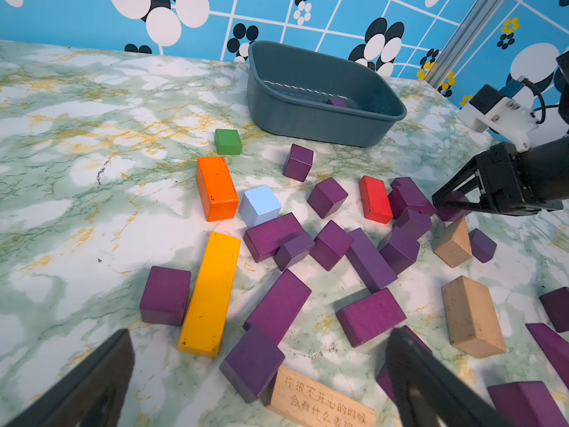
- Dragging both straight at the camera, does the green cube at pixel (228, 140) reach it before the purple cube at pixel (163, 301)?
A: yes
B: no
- B
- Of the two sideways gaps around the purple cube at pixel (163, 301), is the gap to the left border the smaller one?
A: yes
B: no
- A
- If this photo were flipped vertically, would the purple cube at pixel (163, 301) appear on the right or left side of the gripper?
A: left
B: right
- A
